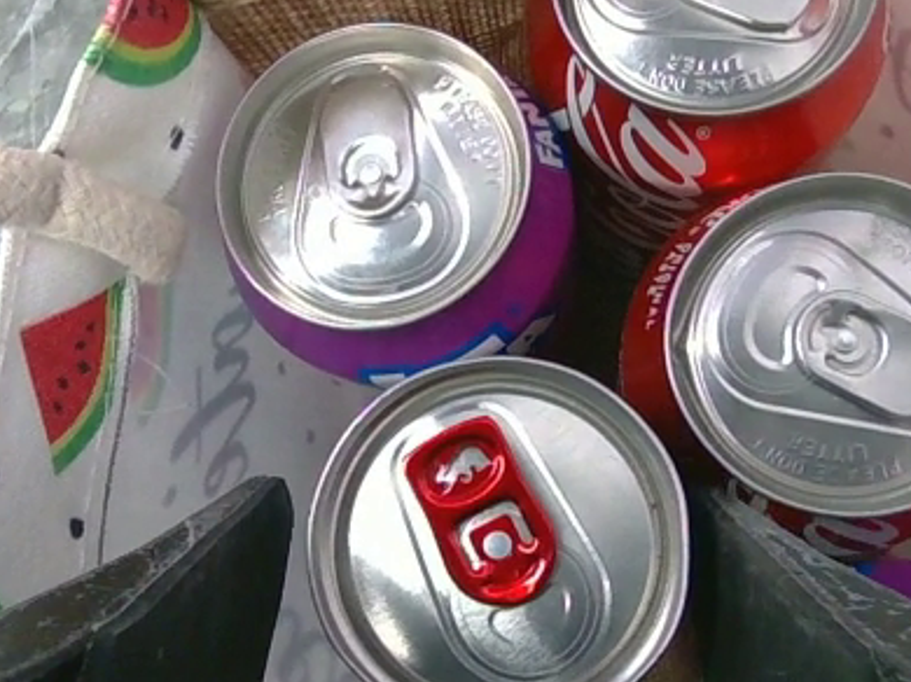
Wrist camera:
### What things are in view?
There are several drink cans, white fabric with a watermelon print and a rope-like cord, some woven brown material, and two dark gripper fingers.

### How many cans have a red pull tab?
Just one.

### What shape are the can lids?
The can lids are round.

### the red-tabbed soda can seen at column 498, row 596 less than 3 inches from the end effector fingertips
Answer yes or no.
Yes

